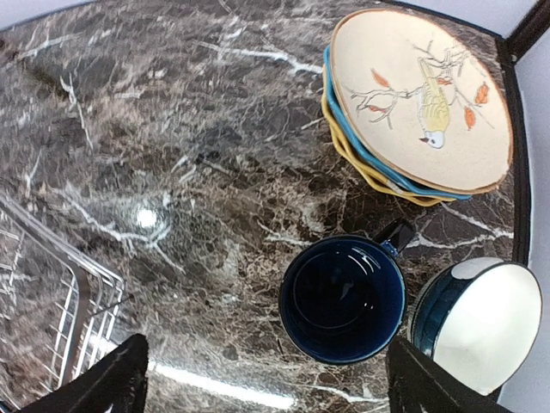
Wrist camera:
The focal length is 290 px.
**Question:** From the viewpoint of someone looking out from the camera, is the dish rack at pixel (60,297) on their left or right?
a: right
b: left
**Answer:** b

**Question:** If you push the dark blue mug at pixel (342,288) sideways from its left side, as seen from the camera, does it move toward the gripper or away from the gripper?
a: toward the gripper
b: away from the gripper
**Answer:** b

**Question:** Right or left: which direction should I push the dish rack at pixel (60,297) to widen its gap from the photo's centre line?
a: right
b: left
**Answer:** b

